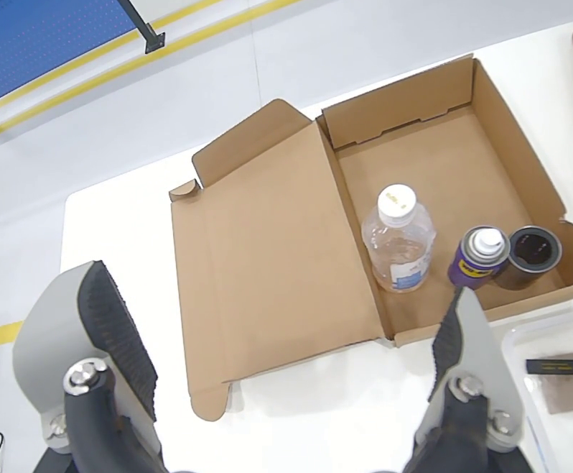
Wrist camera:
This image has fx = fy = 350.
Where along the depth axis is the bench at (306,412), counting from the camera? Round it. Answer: 16 inches, roughly.
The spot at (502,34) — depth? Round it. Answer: The depth is 60 inches.
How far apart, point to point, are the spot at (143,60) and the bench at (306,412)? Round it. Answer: Roughly 95 inches.
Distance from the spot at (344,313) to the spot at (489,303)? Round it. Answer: roughly 7 inches
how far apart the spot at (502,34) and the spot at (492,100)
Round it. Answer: Around 58 inches, point to point.
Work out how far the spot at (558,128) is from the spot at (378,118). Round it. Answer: That's roughly 9 inches.
